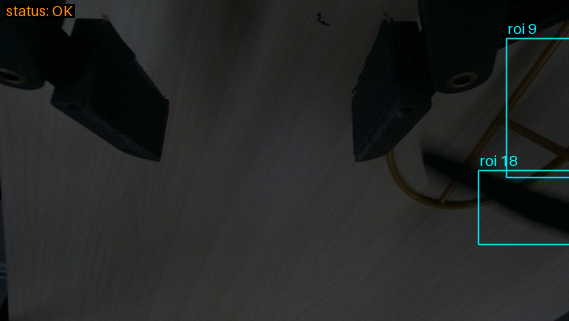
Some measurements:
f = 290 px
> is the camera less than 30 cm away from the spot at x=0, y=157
yes
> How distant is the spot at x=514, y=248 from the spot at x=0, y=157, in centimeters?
41.1
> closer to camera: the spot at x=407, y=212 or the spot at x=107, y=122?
spot at x=107, y=122
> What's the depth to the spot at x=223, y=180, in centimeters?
19.5
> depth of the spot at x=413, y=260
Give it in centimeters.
26.8
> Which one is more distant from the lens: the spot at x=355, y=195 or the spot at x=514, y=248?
spot at x=514, y=248
